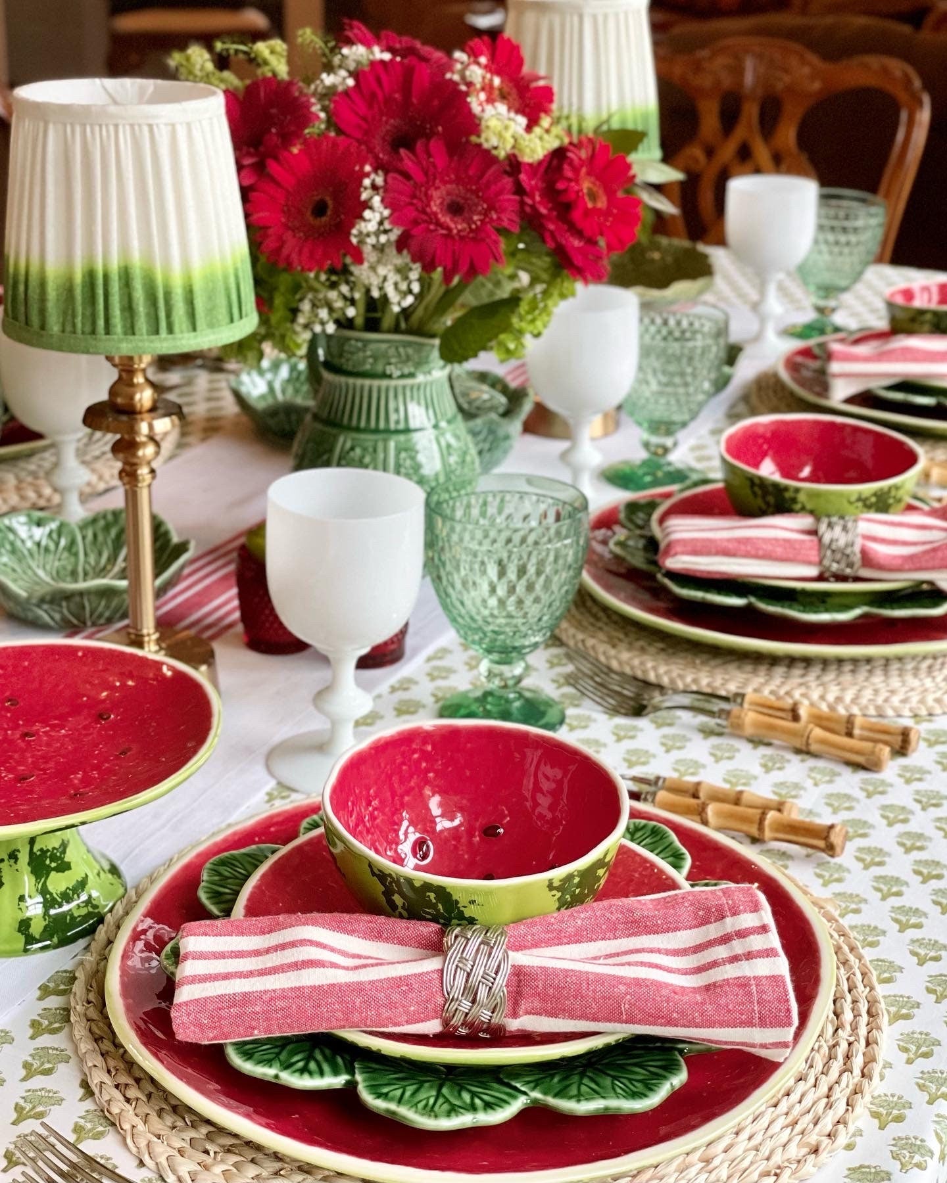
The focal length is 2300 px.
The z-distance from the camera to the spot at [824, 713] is 53.8in.
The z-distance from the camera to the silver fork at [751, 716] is 53.5in.
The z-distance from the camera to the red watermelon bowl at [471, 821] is 46.0in.
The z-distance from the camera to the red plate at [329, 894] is 44.3in.
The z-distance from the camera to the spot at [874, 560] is 56.8in.
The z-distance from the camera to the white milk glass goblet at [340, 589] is 50.1in.
